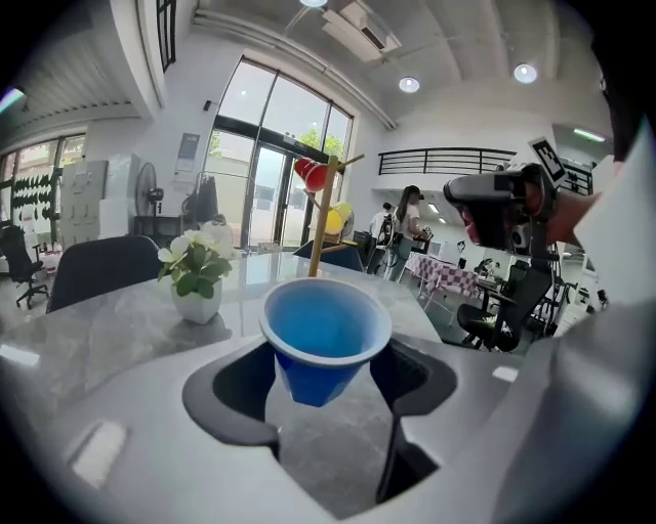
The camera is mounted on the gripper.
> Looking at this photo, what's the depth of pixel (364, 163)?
Roughly 4.36 meters.
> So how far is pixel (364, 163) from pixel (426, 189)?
Roughly 2.07 meters.
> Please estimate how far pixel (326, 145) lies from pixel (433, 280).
Roughly 4.18 meters.
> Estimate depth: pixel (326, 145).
Roughly 3.70 meters.
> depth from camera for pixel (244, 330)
Roughly 0.23 meters.
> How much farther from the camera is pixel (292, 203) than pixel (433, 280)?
Roughly 2.18 meters.
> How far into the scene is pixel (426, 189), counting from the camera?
Roughly 3.63 meters.
